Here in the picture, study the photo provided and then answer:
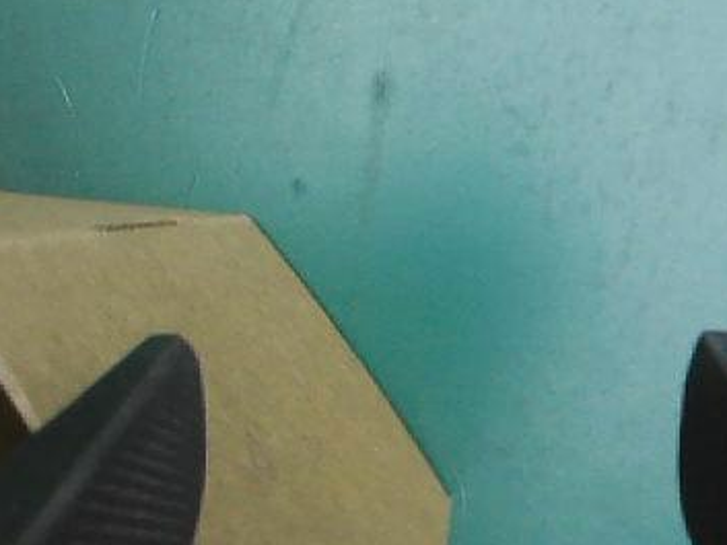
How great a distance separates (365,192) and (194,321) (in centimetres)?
11.7

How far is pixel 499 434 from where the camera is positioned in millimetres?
306

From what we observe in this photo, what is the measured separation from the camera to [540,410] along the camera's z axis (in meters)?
0.30

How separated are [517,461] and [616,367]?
4.0 cm

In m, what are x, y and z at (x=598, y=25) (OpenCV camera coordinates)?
(0.070, -0.073, 0.293)

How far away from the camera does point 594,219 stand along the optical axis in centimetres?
29.8

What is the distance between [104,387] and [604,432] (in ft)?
0.73

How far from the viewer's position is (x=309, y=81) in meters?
0.30

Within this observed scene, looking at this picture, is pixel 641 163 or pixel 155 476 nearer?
pixel 155 476

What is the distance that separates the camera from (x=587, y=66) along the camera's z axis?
294 millimetres

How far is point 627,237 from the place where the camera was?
0.30 m

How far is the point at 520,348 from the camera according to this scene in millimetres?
303

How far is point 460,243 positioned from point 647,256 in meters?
0.06

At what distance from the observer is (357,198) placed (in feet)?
1.00

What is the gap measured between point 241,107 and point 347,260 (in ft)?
0.18

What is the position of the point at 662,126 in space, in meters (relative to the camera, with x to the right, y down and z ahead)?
(0.088, -0.043, 0.293)

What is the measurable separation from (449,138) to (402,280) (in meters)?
0.04

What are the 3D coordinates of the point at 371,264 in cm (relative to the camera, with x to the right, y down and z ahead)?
(0.2, -0.2, 30.5)

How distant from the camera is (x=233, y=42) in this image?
303mm

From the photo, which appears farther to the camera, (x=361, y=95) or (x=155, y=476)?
(x=361, y=95)

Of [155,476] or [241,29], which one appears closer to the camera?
[155,476]
